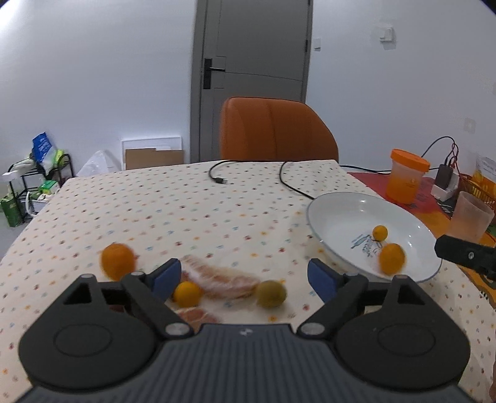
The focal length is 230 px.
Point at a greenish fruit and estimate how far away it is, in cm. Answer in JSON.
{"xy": [270, 293], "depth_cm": 19.9}
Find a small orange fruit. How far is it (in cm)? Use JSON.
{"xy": [187, 293], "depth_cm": 19.3}
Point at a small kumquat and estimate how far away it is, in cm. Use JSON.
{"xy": [380, 232], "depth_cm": 28.9}
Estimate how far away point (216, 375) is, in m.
0.042
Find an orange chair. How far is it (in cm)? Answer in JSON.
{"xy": [276, 133], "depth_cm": 73.9}
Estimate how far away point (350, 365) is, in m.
0.042
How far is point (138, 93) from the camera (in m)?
1.369
